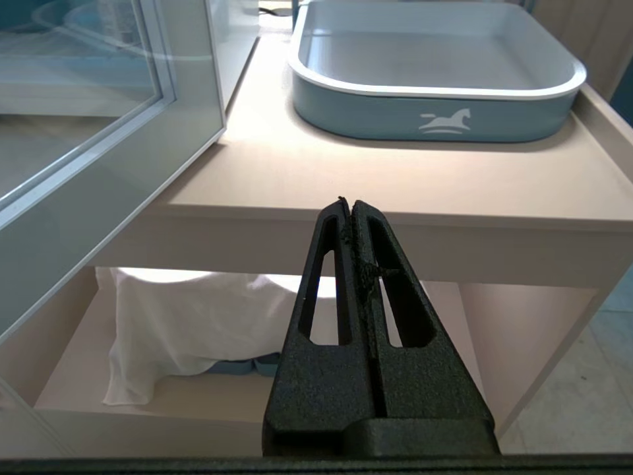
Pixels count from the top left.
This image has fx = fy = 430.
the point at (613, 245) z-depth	41.3 centimeters.
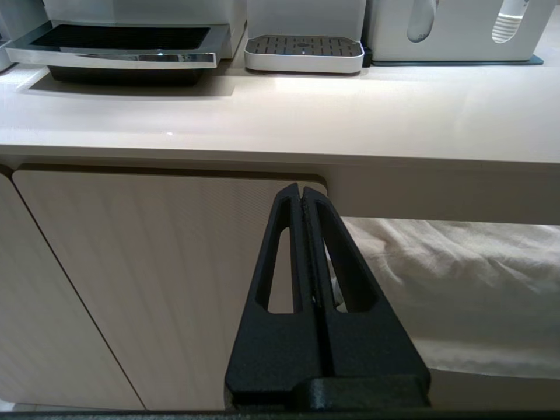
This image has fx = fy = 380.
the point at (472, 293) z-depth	77.2 centimeters.
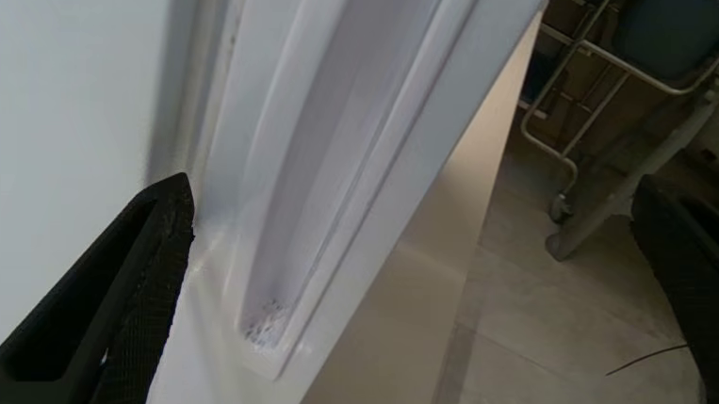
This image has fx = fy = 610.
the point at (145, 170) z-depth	14.5 centimeters.
